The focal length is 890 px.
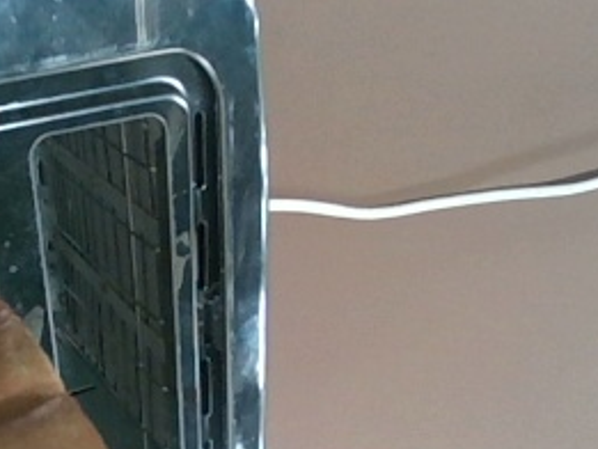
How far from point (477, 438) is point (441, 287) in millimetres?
151

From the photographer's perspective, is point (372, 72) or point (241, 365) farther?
point (372, 72)

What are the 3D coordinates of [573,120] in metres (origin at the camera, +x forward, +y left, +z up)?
(0.600, -0.167, 0.062)

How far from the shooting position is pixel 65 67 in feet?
0.679

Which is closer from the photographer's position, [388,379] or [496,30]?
[496,30]

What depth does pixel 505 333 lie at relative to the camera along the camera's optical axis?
2.113 ft

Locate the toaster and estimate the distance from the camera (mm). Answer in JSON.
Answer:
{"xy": [193, 122], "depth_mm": 234}

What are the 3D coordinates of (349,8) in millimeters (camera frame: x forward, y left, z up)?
(476, -23, 108)

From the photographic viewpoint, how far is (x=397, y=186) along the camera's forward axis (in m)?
0.538

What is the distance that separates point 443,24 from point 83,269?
0.929 feet

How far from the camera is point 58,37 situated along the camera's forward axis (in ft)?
0.669

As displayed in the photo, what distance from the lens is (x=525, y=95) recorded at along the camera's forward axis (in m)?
0.568

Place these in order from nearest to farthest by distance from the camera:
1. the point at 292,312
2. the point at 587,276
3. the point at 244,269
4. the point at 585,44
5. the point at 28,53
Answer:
1. the point at 28,53
2. the point at 244,269
3. the point at 292,312
4. the point at 585,44
5. the point at 587,276

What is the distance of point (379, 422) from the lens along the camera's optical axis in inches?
23.94

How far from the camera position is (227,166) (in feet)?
0.800

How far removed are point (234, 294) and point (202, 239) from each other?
22 mm

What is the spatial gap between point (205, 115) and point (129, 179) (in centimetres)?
3.7

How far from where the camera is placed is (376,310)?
1.859ft
